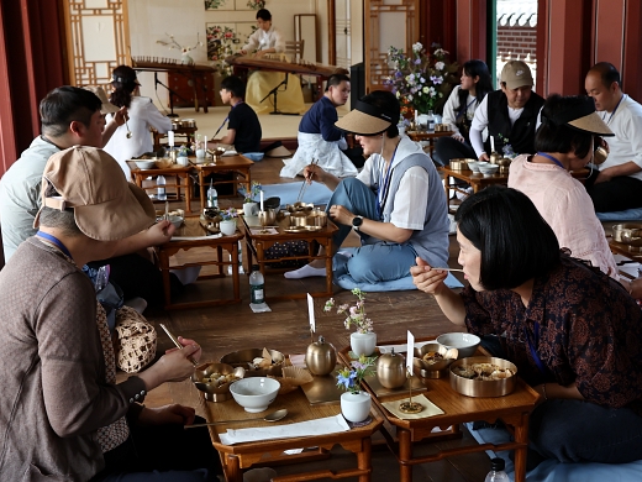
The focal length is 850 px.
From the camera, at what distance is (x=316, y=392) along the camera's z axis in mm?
2456

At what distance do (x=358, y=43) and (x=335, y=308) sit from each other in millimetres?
8836

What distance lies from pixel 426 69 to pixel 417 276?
23.5ft

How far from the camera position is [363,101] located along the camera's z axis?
424 cm

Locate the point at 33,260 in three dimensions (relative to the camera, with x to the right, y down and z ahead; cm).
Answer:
(-66, 4, 196)

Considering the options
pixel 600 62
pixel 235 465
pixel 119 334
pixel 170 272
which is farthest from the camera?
pixel 600 62

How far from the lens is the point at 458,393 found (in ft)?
7.94

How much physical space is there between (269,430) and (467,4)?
27.1 feet

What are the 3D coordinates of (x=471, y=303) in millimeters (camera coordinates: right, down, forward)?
(489, 203, 2777)

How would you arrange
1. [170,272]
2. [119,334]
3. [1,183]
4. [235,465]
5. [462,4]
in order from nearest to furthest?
[235,465] → [119,334] → [1,183] → [170,272] → [462,4]

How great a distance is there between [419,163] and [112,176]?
2406mm

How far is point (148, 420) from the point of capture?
252 centimetres

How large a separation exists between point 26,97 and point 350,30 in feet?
24.9

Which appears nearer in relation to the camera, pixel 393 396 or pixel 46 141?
pixel 393 396

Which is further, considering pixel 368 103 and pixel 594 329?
pixel 368 103

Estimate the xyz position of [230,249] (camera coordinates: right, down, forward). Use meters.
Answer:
(-0.49, 0.04, 4.61)

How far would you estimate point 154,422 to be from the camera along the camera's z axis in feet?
8.28

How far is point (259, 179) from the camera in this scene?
826 cm

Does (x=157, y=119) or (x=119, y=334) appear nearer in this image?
(x=119, y=334)

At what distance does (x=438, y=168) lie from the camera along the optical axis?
26.8 feet

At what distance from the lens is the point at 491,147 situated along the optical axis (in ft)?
23.8

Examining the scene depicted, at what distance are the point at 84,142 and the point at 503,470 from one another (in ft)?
7.81

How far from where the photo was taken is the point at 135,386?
2153 millimetres
